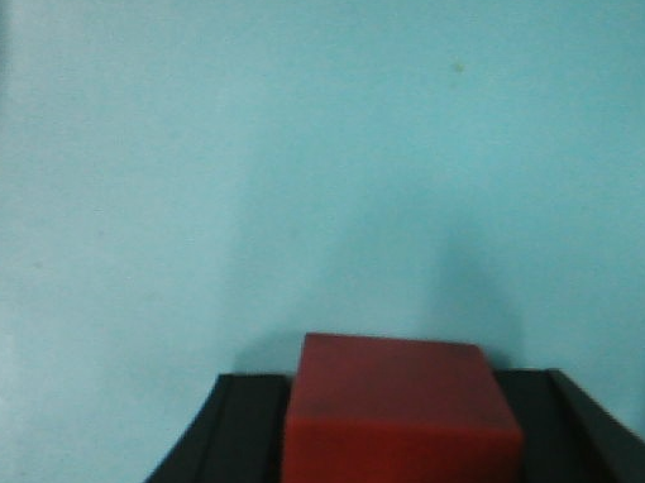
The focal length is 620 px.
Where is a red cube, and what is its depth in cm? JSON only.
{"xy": [392, 450], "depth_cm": 9.1}
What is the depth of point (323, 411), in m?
0.093
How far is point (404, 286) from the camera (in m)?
0.131
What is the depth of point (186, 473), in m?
0.088
